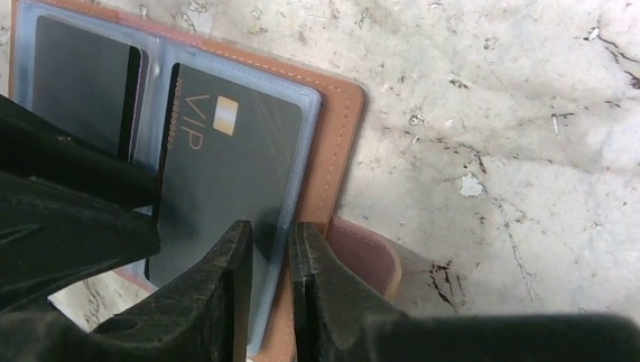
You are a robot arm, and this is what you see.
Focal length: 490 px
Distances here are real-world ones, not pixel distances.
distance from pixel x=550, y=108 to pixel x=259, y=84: 3.1 inches
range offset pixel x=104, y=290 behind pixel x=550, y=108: 3.6 inches
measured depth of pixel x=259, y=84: 5.7 inches
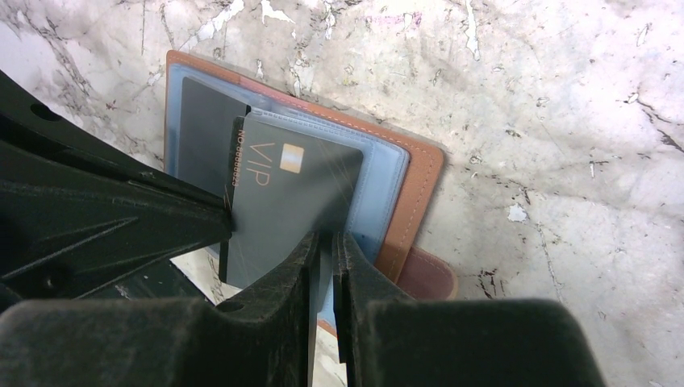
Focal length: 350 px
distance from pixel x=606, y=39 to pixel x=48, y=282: 8.4 inches
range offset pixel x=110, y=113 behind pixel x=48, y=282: 4.0 inches
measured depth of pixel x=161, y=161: 8.7 inches
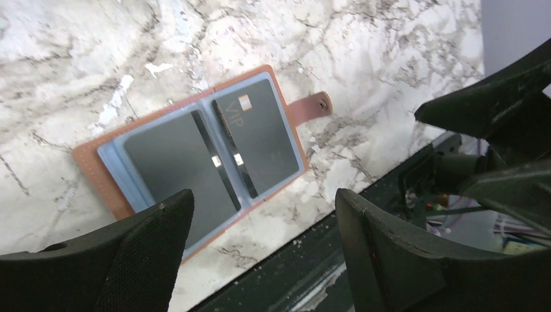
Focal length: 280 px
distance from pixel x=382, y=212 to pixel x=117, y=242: 3.5 inches
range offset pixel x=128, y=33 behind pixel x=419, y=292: 4.4 inches
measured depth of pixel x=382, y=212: 4.2 inches
